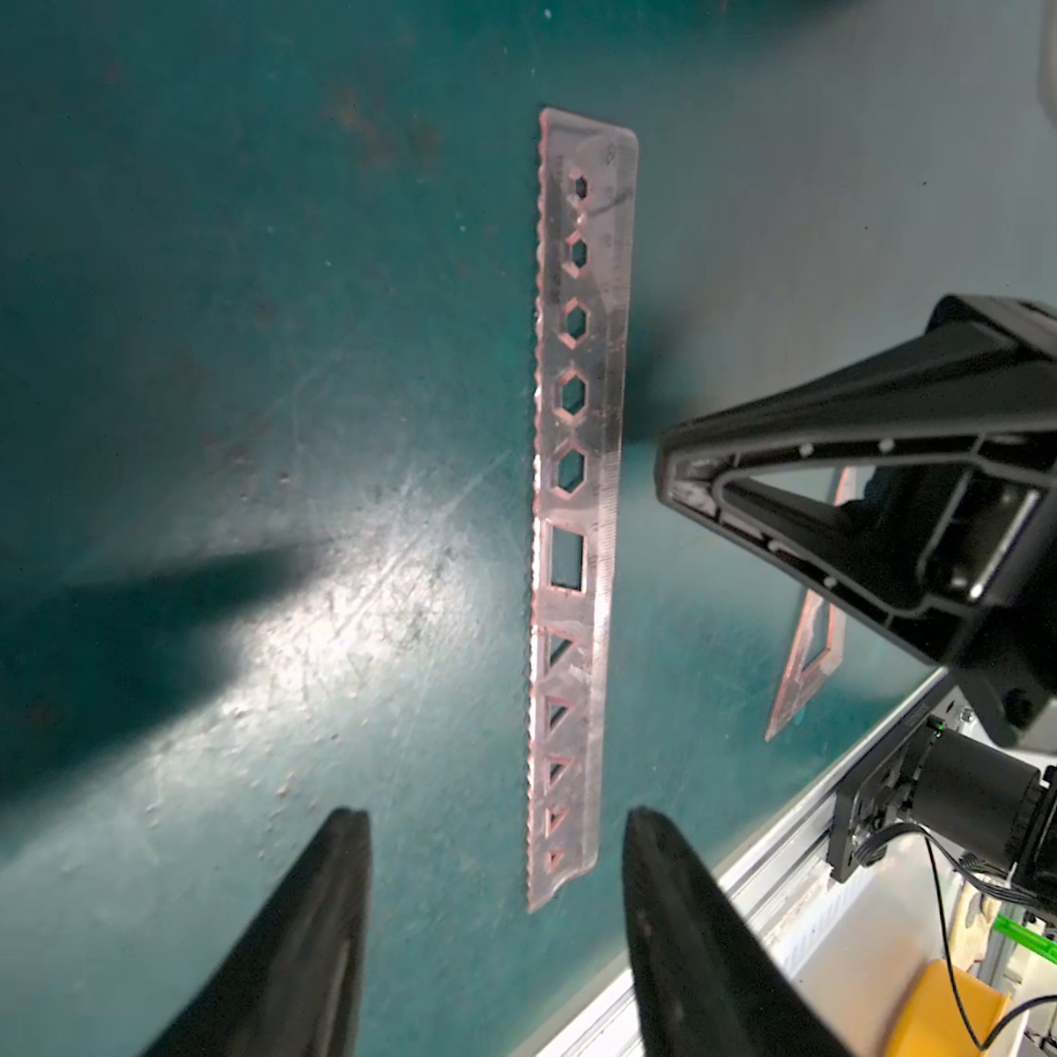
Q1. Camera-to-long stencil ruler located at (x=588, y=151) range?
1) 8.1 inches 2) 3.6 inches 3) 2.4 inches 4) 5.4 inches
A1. 4) 5.4 inches

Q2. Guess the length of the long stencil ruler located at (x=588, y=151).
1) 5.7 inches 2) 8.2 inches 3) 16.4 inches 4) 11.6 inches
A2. 2) 8.2 inches

